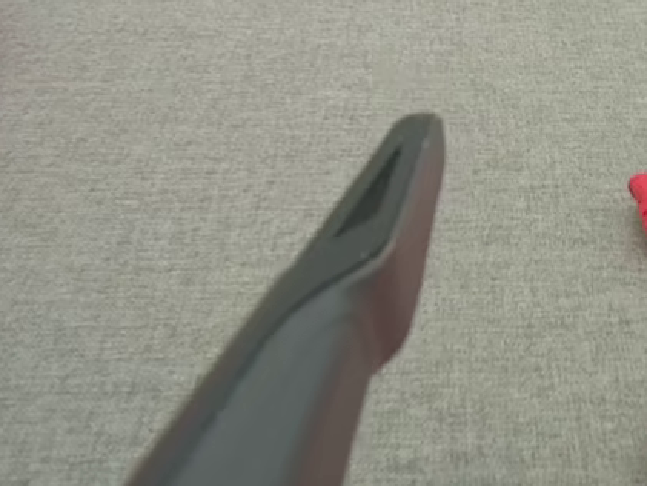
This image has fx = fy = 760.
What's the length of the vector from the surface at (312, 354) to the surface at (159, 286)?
I'd say 0.142 metres.
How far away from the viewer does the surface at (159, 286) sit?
I'd say 0.214 metres.
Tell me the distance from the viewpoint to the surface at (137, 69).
Looks like 0.276 metres.
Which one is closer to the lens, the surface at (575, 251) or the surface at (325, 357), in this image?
The surface at (325, 357) is closer.
